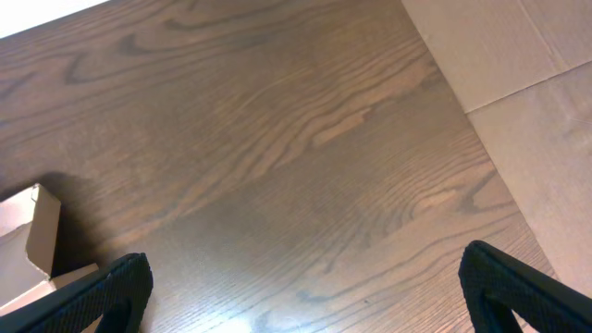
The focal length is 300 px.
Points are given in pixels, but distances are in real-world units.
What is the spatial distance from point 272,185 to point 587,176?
44.8 centimetres

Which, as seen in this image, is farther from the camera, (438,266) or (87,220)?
(438,266)

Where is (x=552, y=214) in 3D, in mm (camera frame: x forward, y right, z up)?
(481, 420, -79)

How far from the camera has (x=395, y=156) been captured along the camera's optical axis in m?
0.499

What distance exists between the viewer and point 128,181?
43.3cm

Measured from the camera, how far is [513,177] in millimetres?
510

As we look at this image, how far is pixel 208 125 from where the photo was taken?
461mm

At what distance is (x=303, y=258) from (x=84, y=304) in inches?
16.17

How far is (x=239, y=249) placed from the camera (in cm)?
44.4

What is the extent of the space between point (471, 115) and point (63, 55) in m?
0.667

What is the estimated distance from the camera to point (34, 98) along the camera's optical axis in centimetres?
42.9

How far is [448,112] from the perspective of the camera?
52.5 cm

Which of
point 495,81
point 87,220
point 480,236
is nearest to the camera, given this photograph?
point 87,220

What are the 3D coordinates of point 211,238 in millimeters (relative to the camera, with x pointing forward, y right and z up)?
(440, -120, -107)

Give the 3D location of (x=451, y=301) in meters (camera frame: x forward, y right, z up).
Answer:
(0.481, 0.256, -0.220)

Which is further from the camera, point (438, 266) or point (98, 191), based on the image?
point (438, 266)

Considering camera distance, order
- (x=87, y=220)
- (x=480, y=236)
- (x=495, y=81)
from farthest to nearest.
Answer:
1. (x=480, y=236)
2. (x=495, y=81)
3. (x=87, y=220)

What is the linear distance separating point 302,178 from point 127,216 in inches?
10.32

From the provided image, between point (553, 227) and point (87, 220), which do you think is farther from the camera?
point (553, 227)

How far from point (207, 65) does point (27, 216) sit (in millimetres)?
324

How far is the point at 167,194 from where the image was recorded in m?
0.439

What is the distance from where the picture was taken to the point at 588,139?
398mm

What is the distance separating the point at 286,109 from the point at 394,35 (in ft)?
0.792
